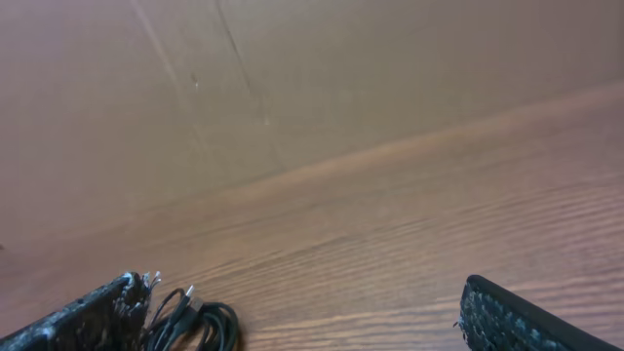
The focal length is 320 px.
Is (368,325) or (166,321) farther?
(166,321)

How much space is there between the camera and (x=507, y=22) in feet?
1.67

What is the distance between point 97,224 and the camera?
76.9cm

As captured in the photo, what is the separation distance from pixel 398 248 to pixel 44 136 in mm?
767

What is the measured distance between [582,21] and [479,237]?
435 millimetres

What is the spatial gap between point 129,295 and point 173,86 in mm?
598

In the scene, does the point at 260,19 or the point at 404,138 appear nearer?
the point at 260,19

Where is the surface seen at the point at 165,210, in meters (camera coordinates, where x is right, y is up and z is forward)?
(-0.321, -0.080, 0.703)

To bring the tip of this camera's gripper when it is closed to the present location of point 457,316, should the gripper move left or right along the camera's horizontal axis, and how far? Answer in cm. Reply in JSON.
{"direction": "right", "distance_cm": 12.5}

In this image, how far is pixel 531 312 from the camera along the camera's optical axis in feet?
0.23

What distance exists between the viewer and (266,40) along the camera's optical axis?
553 millimetres

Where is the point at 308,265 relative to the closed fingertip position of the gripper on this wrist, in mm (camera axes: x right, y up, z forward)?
(-1, -76, 288)

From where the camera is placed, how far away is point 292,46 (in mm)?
553

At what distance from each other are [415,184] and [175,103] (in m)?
0.47

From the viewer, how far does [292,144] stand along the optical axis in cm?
63.7

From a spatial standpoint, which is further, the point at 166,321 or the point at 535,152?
the point at 535,152

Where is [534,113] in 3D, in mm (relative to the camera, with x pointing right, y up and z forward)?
(373, 100, 519)

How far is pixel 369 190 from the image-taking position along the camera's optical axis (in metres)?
0.48

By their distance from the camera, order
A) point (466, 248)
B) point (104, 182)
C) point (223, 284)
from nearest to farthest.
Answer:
point (466, 248)
point (223, 284)
point (104, 182)

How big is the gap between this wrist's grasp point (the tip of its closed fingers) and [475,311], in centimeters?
4.8

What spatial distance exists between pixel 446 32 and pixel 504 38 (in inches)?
3.79

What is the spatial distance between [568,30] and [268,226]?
22.61 inches

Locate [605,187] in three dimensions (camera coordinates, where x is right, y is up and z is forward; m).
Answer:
(0.312, -0.014, 0.329)

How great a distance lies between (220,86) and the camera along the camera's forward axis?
1.958ft

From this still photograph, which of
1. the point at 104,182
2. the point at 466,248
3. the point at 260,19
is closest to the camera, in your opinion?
the point at 466,248

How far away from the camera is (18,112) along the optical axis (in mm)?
659

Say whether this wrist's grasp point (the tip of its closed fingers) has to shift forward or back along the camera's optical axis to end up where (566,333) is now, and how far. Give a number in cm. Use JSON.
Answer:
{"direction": "back", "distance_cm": 3.4}
